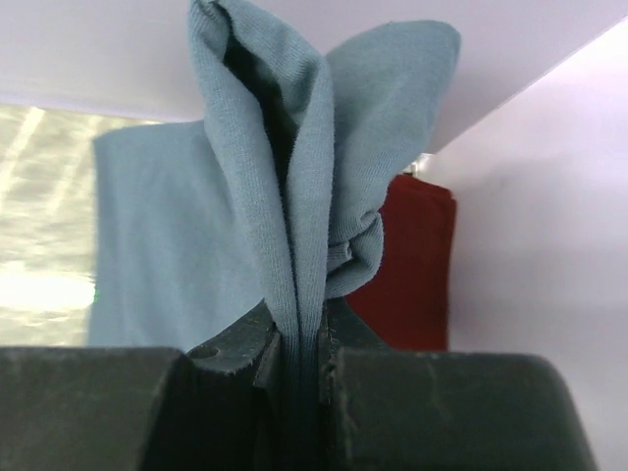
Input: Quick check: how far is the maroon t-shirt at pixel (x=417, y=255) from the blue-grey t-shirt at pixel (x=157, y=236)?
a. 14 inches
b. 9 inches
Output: b
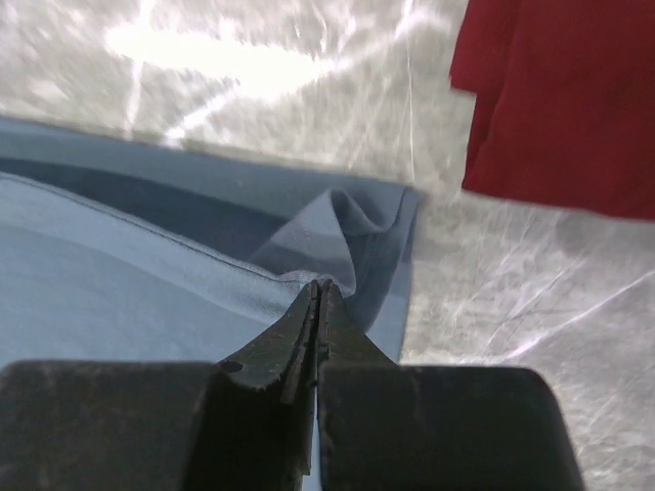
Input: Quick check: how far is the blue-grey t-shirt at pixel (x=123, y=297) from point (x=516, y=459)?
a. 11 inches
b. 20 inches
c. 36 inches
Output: a
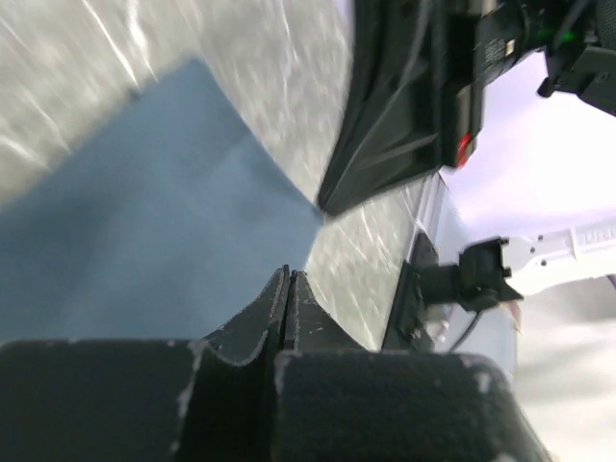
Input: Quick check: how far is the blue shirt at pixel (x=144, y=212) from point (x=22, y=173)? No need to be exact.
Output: 3 inches.
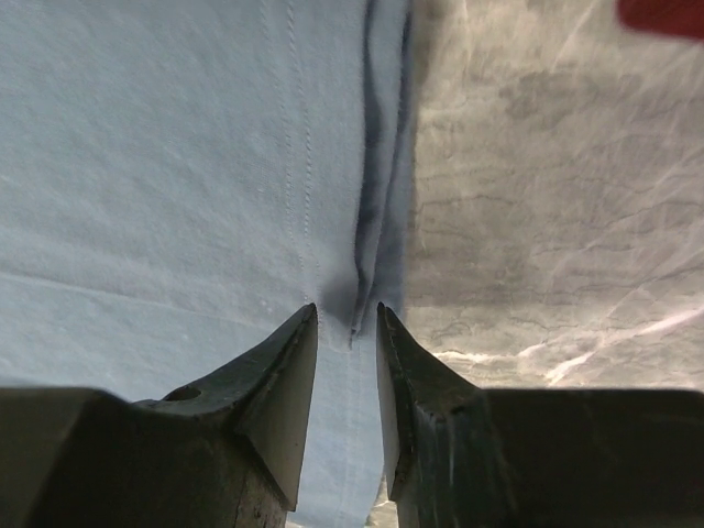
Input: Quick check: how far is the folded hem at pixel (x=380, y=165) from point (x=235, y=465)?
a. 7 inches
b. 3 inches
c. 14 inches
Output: b
